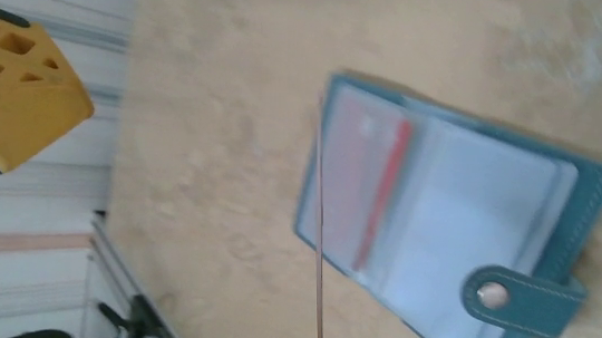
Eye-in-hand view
distance from camera to the card holder? Answer in cm. No need to be exact. Leave out the unit.
20
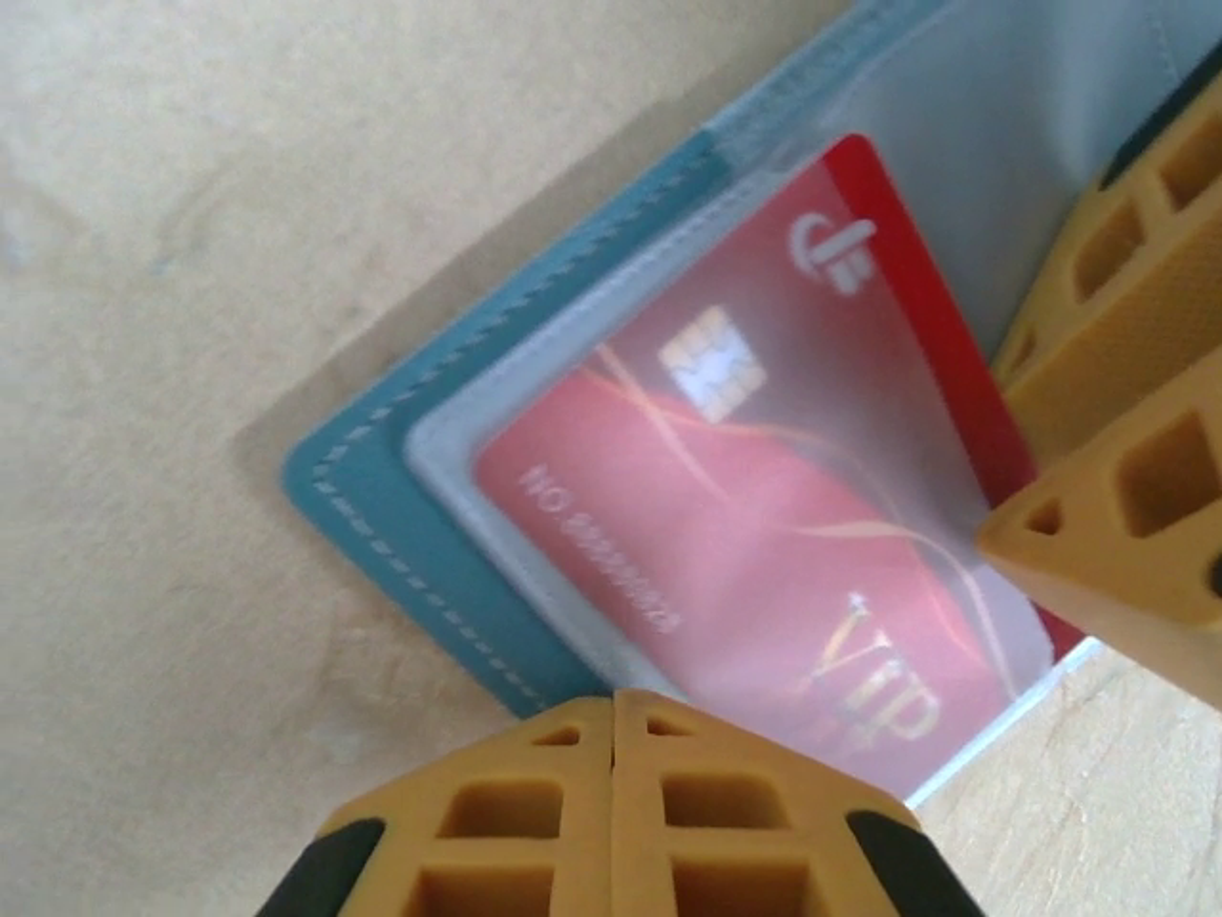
distance from camera to the red credit card? Answer in cm. No need to be exact. Leave out the unit.
9
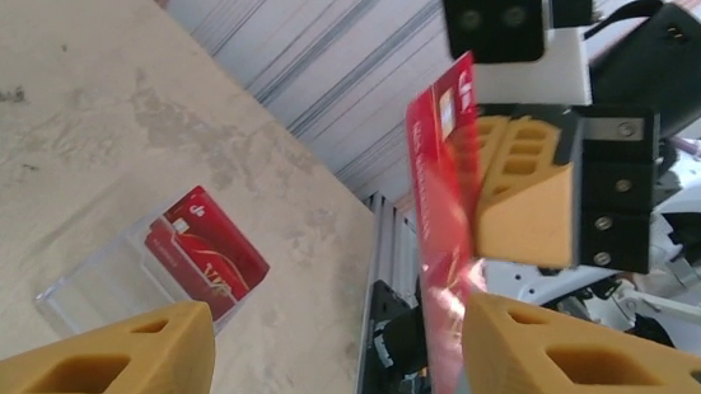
distance from camera to the red credit card at pixel (195, 240)? Answer in cm. No need to be exact. Leave out the unit.
39
